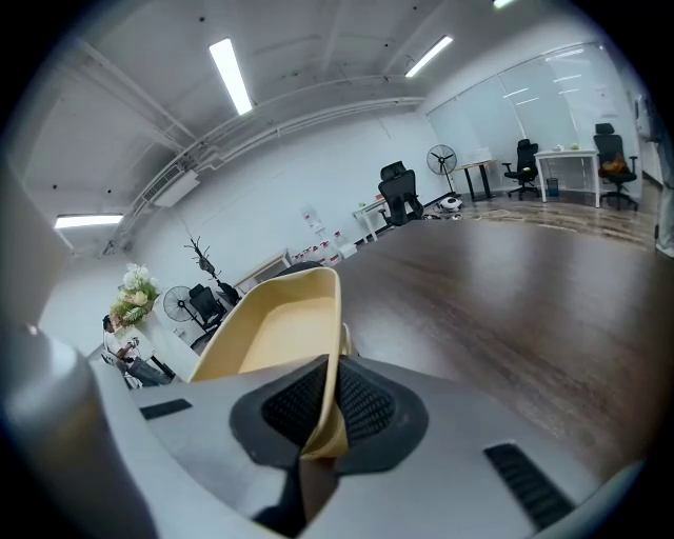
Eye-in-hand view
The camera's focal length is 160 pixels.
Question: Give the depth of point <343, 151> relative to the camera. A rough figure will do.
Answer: 275 centimeters

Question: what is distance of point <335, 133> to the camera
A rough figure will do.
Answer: 263 centimeters

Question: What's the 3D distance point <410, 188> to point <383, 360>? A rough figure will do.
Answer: 217 centimeters

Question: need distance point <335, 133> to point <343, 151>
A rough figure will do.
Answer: 45 centimeters

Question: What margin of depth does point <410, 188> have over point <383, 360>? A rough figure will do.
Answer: 157 centimeters

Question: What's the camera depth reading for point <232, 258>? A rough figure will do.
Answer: 286 centimeters

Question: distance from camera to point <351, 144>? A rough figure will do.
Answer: 275 centimeters

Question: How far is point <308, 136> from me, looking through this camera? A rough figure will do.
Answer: 255 centimeters

